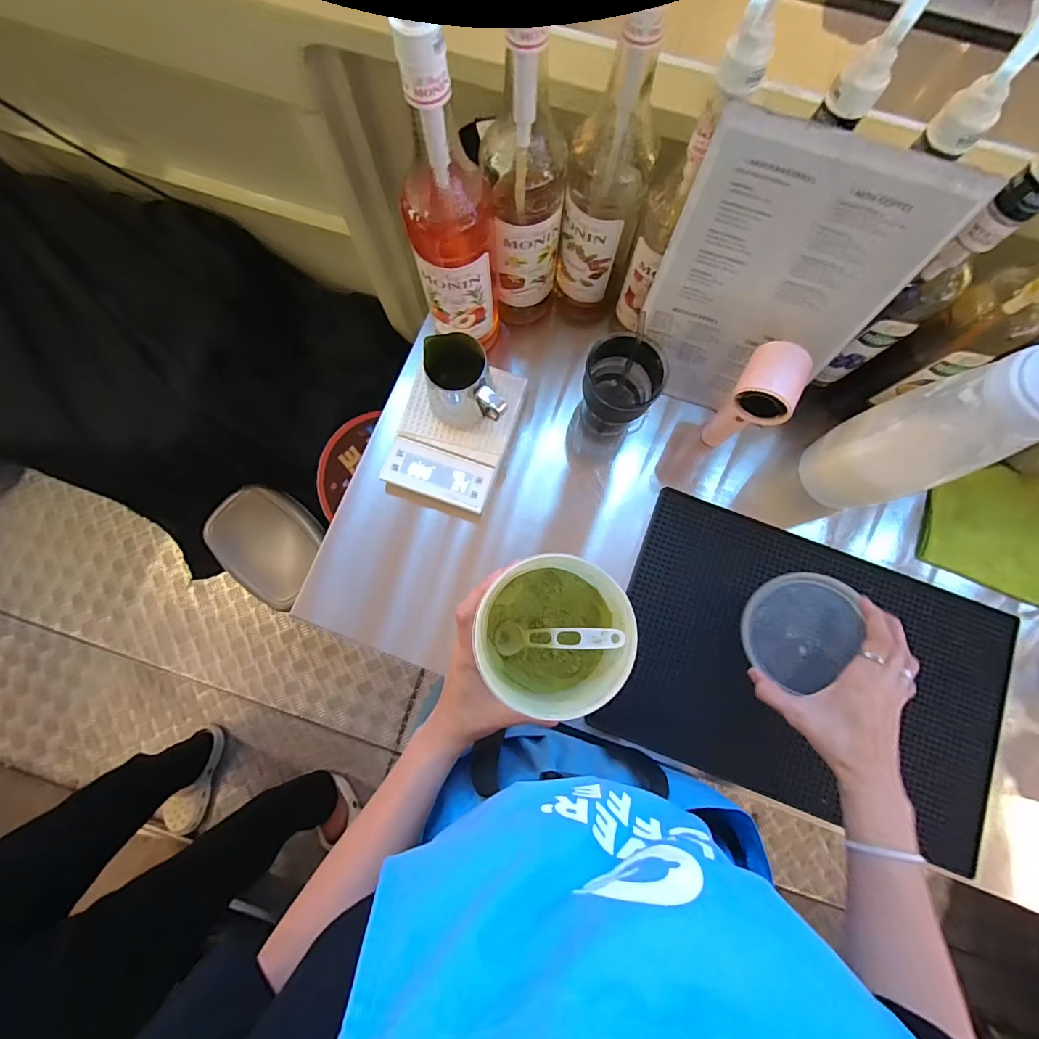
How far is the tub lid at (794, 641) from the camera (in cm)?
48.4
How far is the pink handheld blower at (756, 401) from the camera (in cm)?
50.7
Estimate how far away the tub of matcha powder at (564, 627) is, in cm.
42.0
